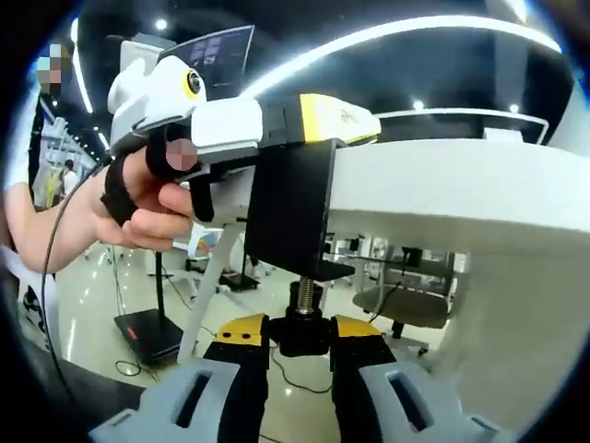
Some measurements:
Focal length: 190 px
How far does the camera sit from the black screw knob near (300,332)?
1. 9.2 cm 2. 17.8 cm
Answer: 1
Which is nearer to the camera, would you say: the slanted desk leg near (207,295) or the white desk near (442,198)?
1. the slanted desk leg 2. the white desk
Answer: 2
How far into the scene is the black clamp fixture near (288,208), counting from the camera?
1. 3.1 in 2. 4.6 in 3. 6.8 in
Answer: 1
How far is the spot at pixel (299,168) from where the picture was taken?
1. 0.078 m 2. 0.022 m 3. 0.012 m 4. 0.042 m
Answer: 1
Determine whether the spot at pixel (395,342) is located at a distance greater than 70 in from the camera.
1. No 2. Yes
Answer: 1
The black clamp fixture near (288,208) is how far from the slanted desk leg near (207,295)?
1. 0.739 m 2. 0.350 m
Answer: 1
